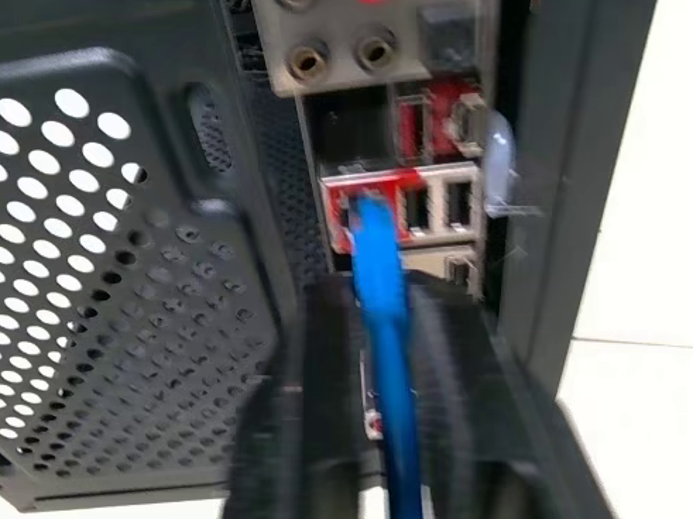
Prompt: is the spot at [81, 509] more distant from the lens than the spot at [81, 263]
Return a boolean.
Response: True

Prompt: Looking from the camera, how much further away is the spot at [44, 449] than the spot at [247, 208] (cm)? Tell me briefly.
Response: The spot at [44, 449] is 5 cm farther back.

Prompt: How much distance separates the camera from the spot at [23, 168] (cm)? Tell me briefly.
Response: About 10 cm from the camera.

